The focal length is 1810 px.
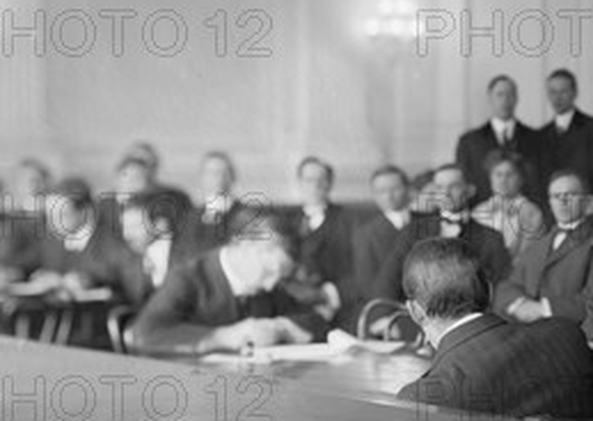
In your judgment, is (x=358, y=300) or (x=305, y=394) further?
(x=358, y=300)

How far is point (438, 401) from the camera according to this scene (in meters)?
3.86

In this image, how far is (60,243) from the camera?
851 cm

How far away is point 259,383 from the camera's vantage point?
4272 millimetres

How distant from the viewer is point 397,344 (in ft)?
17.0

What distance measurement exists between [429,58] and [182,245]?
2573mm

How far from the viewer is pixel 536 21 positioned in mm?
4514

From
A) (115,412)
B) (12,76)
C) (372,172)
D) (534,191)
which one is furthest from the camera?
(12,76)

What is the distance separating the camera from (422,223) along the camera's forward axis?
16.5 ft

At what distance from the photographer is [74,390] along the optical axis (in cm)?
416

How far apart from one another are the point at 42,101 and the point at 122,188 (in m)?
0.97

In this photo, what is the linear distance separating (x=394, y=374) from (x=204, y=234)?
267 cm

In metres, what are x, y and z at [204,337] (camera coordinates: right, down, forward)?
(-0.28, 0.39, 5.53)

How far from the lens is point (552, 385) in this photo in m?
3.84

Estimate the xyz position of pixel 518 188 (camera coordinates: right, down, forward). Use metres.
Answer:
(0.56, -0.05, 4.64)

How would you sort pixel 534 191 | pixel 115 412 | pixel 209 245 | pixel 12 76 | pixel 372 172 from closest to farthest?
pixel 115 412 < pixel 534 191 < pixel 372 172 < pixel 209 245 < pixel 12 76

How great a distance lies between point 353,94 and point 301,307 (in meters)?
0.70

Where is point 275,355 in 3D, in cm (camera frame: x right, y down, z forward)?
(-6, 41, 512)

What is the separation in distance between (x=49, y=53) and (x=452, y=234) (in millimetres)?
4547

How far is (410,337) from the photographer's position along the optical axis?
5.37m

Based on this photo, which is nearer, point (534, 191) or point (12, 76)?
point (534, 191)

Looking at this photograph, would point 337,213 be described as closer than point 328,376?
No

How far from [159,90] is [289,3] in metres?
2.04
